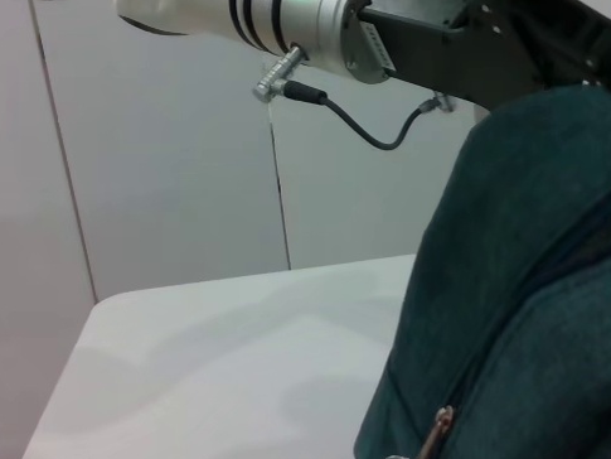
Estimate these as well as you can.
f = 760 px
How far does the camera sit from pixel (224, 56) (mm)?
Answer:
1492 millimetres
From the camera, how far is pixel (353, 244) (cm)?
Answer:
161.1 centimetres
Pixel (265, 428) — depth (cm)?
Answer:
45.9 centimetres
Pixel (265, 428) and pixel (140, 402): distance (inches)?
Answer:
3.7 inches
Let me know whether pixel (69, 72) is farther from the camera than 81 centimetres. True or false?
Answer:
true
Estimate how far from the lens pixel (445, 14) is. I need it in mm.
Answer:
323 millimetres
